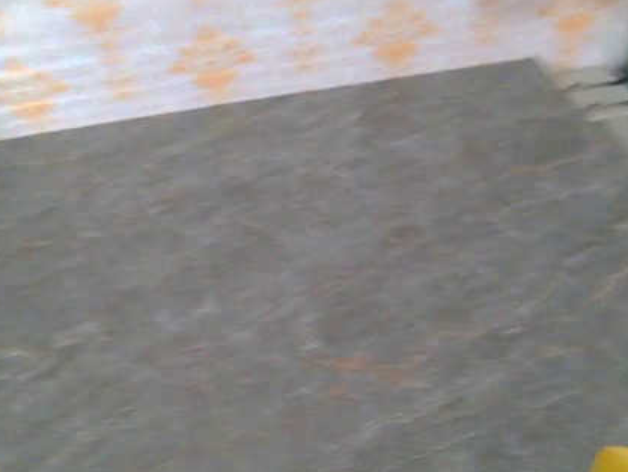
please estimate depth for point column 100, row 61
43.2 cm.
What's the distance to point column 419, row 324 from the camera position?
30.0 cm.
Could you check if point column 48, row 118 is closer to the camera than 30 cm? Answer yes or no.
No.
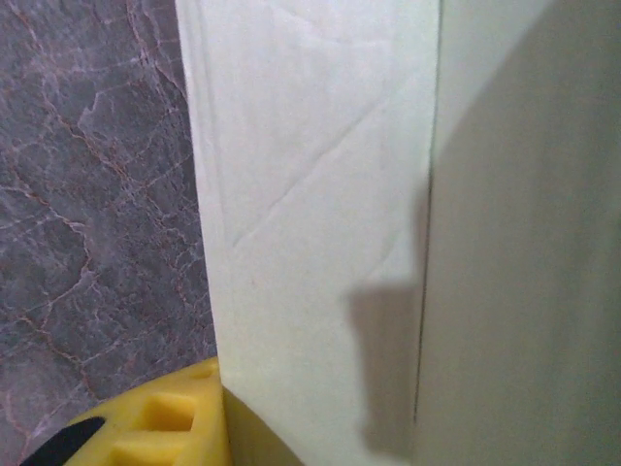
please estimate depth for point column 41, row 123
10.8 cm.
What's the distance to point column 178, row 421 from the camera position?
7.1 cm.
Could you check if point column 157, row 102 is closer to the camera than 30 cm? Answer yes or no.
Yes.
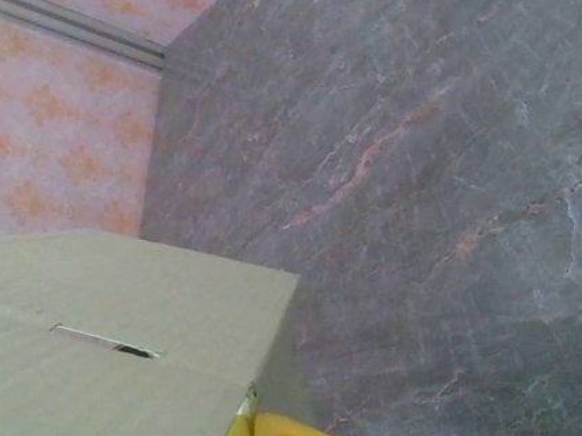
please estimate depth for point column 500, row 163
31.1 cm.
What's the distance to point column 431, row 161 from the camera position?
35.3 cm.
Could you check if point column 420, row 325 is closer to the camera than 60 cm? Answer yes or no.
Yes.
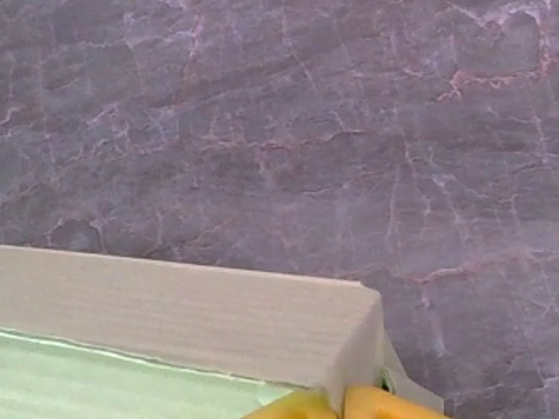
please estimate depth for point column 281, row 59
25.3 cm.
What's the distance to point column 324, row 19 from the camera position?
25.2 cm.
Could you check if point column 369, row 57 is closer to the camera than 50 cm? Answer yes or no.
Yes.
